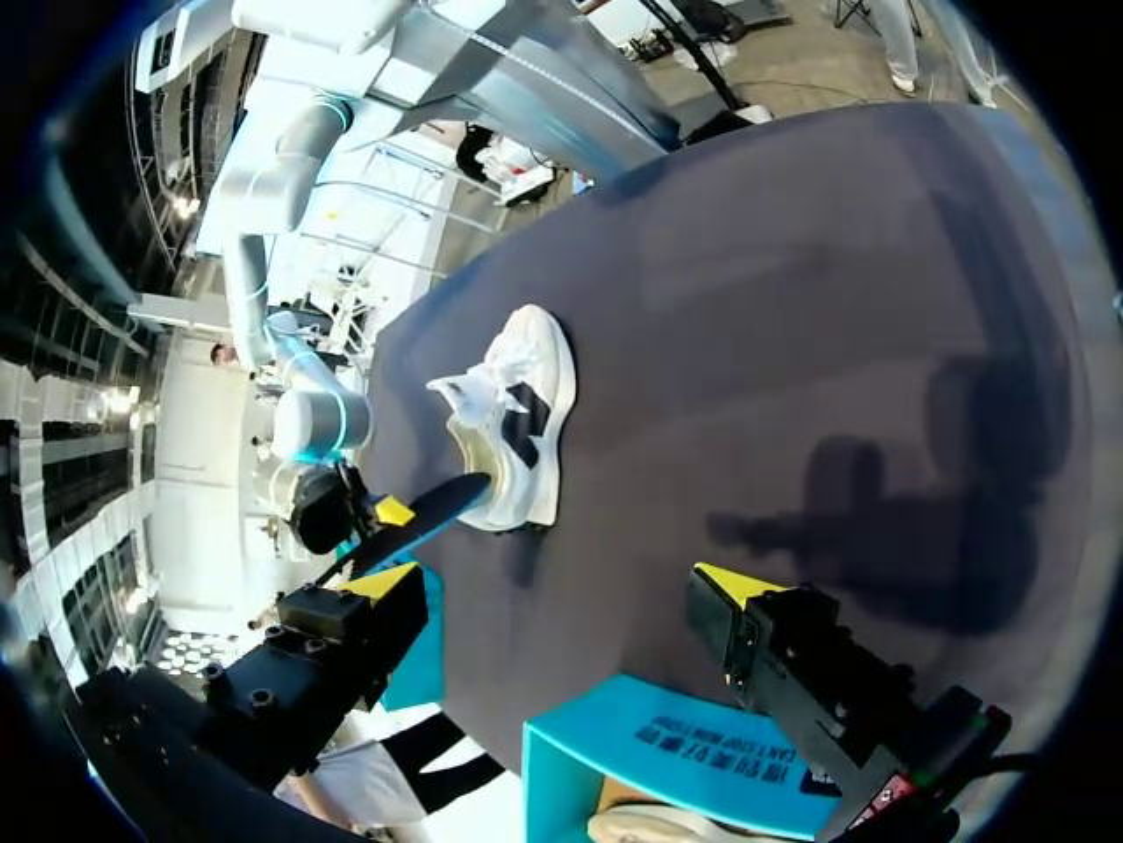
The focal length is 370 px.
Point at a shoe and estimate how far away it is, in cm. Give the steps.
Position in the image: (513, 403)
Edges: (492, 343), (538, 524)
Span in the image = √((538 − 492)² + (524 − 343)²) = 187 px
Physical span ≈ 22.6 cm
Distance from the camera = focal length × physical span ÷ span in the image = 370 × 22.6 ÷ 187 = 44.7 cm
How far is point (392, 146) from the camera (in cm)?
220.5
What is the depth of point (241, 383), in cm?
461.0
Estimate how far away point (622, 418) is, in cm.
40.0
